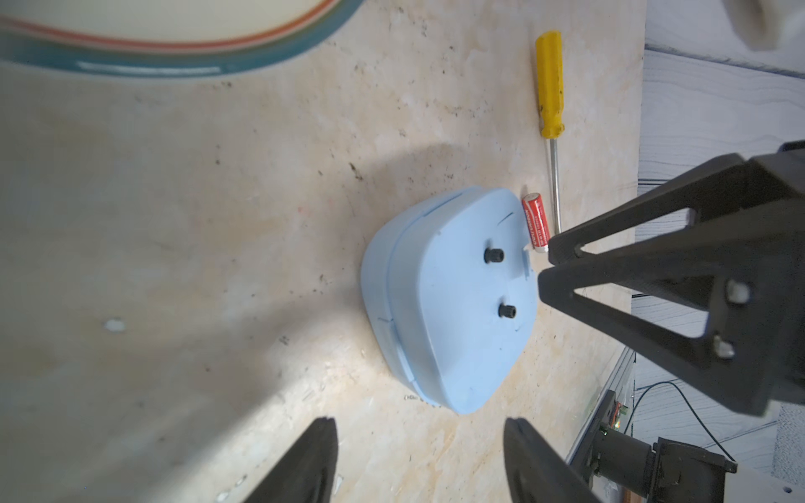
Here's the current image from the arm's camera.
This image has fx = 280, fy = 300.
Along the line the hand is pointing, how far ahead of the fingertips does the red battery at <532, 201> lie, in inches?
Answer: 5.7 inches
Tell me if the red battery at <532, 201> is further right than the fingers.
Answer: Yes
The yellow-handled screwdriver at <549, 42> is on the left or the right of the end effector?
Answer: Right
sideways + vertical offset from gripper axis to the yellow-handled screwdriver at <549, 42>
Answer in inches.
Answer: Right by 3.9 inches and up by 5.2 inches
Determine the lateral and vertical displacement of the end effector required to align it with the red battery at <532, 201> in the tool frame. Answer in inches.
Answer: Right by 3.5 inches and up by 1.3 inches
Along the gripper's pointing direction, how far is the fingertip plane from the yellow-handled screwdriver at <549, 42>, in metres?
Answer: 0.186 metres
